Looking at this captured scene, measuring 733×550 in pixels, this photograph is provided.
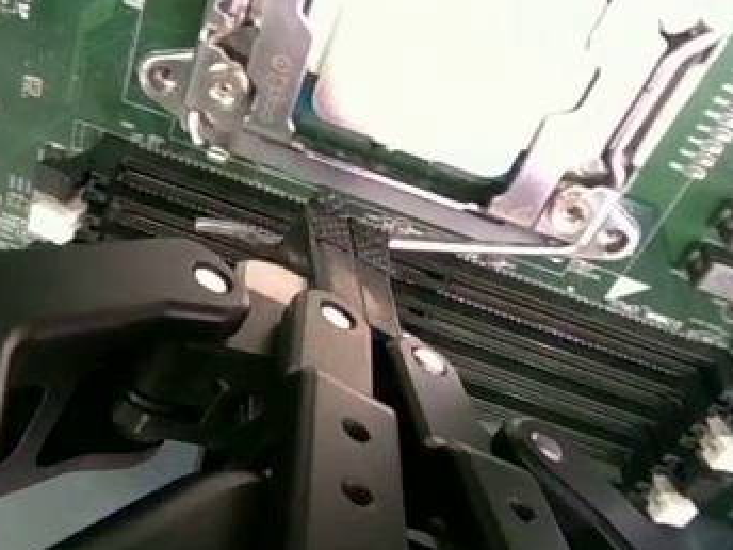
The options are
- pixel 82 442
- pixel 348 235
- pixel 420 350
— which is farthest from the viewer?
pixel 348 235

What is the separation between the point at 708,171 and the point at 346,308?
83 mm

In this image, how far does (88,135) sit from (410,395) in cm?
9.5

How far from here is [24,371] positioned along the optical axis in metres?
0.08

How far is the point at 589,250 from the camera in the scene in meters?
0.18

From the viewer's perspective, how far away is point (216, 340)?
10.8 centimetres

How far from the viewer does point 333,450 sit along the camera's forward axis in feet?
0.28

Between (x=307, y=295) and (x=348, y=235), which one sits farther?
(x=348, y=235)

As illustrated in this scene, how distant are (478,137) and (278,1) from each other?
0.140 ft

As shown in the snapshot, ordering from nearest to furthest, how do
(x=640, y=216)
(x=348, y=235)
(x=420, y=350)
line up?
(x=420, y=350) < (x=348, y=235) < (x=640, y=216)

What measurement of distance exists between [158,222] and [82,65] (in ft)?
0.11

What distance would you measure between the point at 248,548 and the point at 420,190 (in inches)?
3.93

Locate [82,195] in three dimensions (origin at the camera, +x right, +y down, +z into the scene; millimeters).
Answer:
(-56, -16, 163)

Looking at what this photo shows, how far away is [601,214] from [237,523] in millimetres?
109

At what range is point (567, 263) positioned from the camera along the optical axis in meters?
0.18

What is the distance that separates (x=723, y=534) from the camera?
218mm

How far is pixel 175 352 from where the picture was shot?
10.5 centimetres

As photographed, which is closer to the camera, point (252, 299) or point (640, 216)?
point (252, 299)

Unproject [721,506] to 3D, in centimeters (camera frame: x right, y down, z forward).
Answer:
(8.7, 5.7, 21.8)

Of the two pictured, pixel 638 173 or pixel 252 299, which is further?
pixel 638 173

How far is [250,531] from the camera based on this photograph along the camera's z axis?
0.263 feet

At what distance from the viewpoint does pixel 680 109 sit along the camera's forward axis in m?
0.16

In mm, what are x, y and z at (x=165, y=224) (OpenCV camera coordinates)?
(-42, -10, 174)
